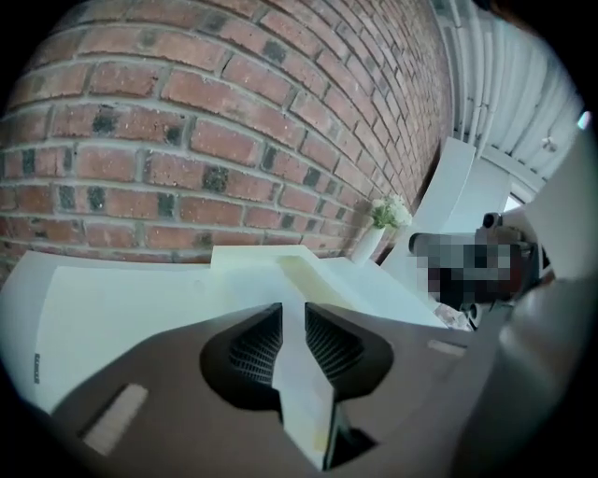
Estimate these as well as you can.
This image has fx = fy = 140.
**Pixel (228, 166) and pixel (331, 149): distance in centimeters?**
It's about 22.5 cm.

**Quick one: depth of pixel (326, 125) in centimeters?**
The camera is 24.6 cm from pixel (326, 125).

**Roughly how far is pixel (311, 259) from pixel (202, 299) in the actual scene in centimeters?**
Close to 24.6 cm.

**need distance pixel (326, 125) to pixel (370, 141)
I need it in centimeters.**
Roughly 18.5 cm in a straight line.

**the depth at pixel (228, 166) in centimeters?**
Maybe 19.9 cm.

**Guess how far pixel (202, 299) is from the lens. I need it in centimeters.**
It's 19.1 cm away.

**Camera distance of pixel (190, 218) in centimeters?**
20.5 cm, roughly.

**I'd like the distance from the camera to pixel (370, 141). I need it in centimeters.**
It's 33.8 cm away.

